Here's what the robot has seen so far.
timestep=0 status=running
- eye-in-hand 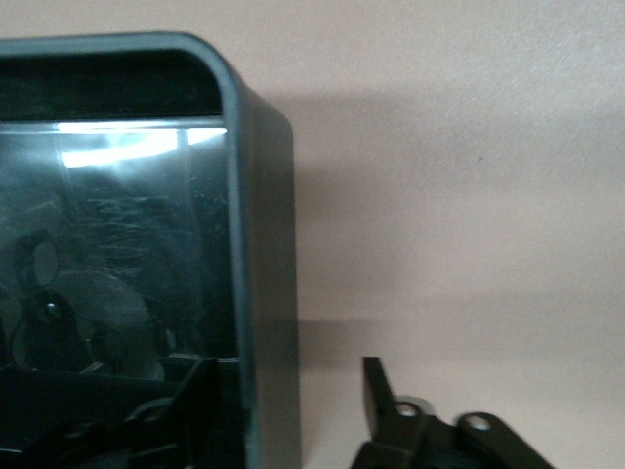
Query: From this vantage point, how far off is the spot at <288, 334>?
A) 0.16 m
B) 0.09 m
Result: A) 0.16 m
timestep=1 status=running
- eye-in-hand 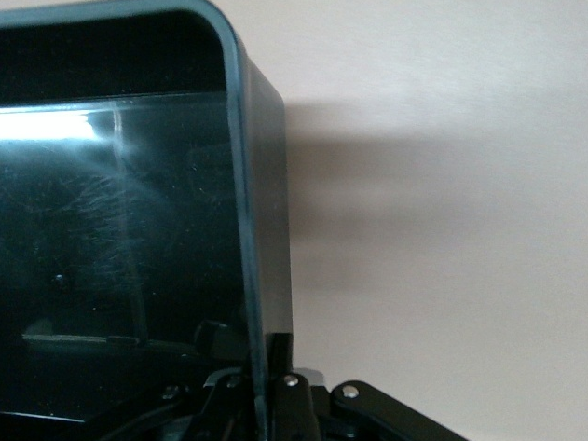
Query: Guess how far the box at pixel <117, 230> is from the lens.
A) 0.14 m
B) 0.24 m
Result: B) 0.24 m
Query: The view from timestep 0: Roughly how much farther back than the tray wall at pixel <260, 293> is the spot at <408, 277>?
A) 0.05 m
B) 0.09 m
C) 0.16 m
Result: B) 0.09 m
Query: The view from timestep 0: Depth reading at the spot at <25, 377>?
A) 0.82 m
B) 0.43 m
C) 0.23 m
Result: C) 0.23 m
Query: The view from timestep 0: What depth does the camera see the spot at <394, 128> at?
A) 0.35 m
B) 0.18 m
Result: B) 0.18 m
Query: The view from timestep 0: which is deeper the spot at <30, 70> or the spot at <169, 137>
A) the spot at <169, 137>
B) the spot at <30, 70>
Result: A) the spot at <169, 137>
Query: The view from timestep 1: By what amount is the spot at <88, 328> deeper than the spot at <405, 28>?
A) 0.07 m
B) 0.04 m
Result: B) 0.04 m
